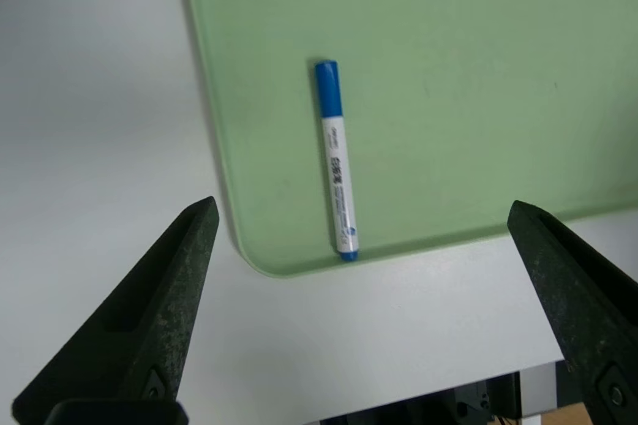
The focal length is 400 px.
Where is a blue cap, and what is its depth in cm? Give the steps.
Position in the image: (328, 83)
Edge pixels: (325, 61), (332, 116)
Apparent size = √((332 - 325)² + (116 - 61)²) = 55 px
Real size ≈ 3.8 cm
Distance from the camera = focal length × real size / apparent size = 400 × 3.8 / 55 = 27.6 cm
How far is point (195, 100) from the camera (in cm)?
27.4
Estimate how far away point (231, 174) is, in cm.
28.7
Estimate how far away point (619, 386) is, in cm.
7.6
